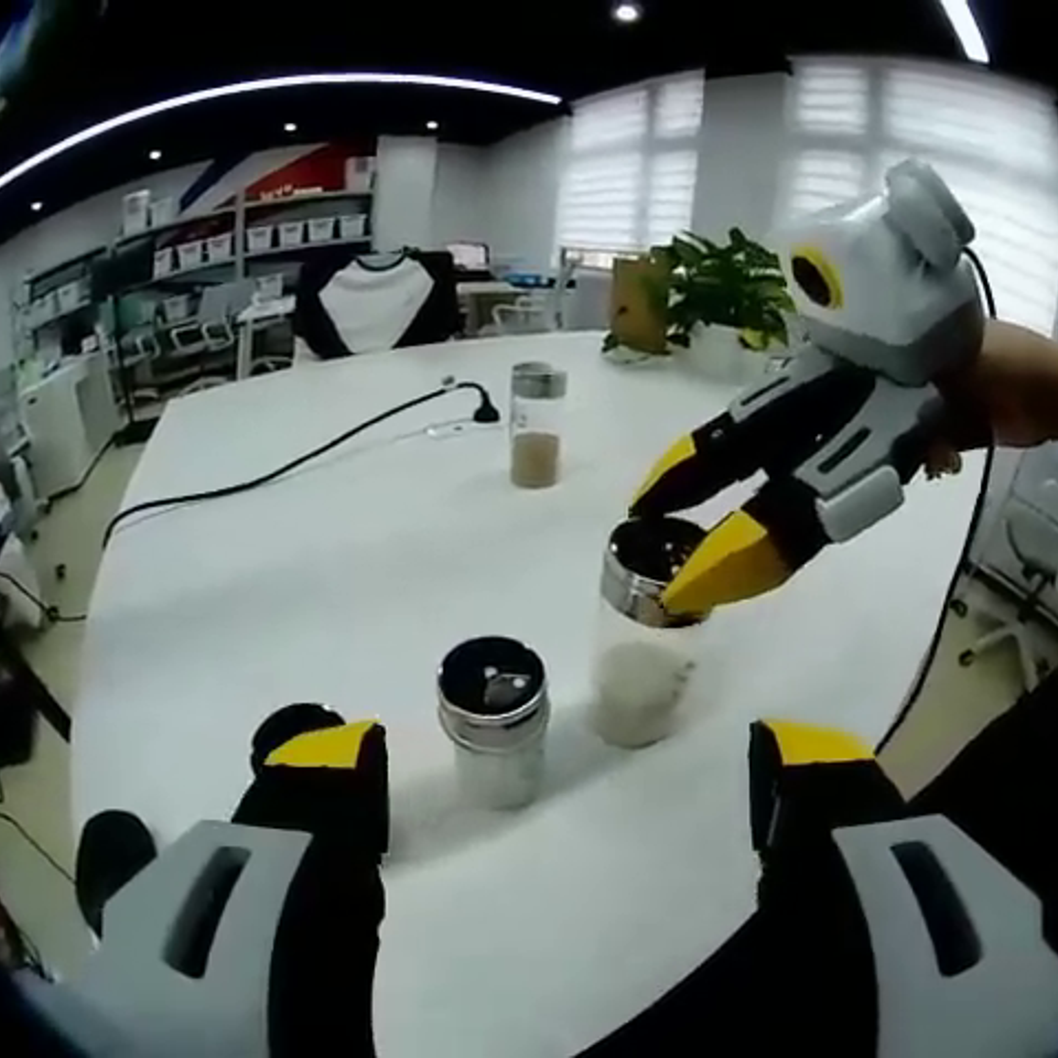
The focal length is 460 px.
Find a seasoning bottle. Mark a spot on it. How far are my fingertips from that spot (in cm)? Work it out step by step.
Where the fingertips would meet: at (564, 704), depth ≈ 12.4 cm
Seasoning bottle: at (541, 386), depth ≈ 42.6 cm
Ahead = object depth − fingertip depth = 42.6 − 12.4 = 30.2 cm
Right of the fingertips ≈ -2.8 cm
Down from the fingertips ≈ -18.1 cm
Total distance = √(ahead² + right² + down²) = √(30.2² + (-2.8)² + (-18.1)²) = 35.3 cm
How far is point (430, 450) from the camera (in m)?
0.542
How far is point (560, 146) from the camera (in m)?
3.240
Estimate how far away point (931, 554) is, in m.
0.437
